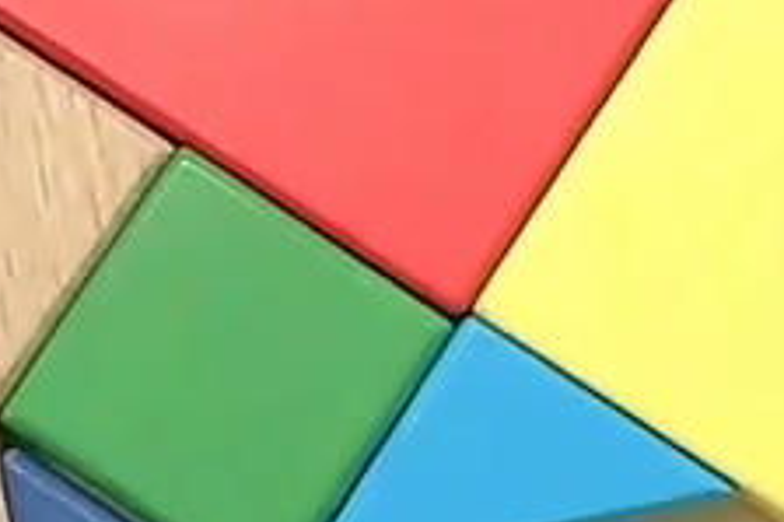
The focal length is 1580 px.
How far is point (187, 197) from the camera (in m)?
0.169
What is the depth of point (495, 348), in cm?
16.8
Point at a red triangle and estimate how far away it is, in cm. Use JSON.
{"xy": [393, 8], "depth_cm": 17.0}
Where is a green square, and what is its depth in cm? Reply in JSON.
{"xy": [225, 366], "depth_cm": 16.8}
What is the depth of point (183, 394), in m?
0.168
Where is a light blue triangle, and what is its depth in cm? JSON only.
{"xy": [498, 464], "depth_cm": 16.7}
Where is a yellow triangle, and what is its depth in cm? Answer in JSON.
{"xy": [778, 271], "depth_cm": 16.8}
